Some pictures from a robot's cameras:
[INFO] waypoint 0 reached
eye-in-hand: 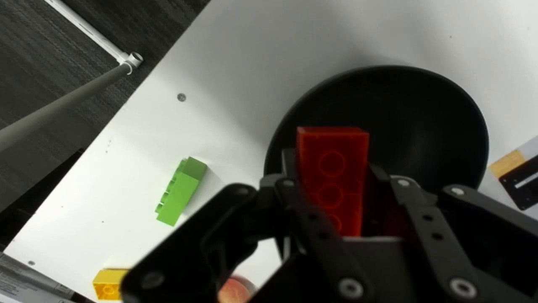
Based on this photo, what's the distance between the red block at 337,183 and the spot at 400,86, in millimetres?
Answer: 136 mm.
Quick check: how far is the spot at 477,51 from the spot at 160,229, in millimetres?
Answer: 359 mm.
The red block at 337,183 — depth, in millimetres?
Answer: 156 mm.
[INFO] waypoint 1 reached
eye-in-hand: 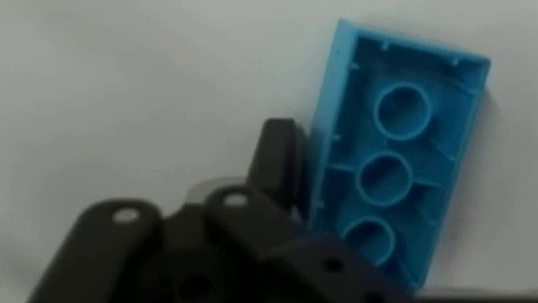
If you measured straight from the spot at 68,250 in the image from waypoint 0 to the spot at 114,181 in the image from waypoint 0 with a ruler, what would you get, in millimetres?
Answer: 127 mm.
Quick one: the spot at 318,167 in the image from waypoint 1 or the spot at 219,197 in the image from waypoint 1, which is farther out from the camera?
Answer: The spot at 318,167 in the image from waypoint 1.
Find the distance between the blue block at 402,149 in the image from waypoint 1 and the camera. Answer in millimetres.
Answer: 150 mm.
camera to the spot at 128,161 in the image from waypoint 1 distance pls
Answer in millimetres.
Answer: 162 mm.
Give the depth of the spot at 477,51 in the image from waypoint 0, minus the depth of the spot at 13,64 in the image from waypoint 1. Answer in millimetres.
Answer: 108 mm.
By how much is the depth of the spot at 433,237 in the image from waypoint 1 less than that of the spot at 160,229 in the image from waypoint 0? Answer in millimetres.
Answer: 201 mm.
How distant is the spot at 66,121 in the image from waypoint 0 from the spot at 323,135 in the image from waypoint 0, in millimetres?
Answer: 1220 mm.
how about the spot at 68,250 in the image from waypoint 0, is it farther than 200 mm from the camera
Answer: Yes.
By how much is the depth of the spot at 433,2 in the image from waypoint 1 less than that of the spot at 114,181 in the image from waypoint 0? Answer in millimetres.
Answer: 171 mm.
